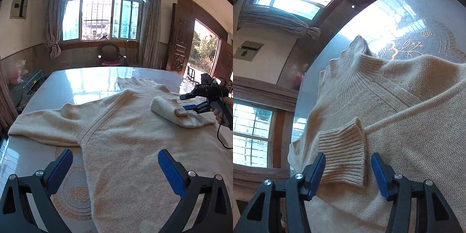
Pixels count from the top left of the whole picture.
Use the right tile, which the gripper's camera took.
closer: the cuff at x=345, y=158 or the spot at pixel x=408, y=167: the spot at pixel x=408, y=167
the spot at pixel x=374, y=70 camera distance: 16 cm
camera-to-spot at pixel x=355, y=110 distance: 18 cm
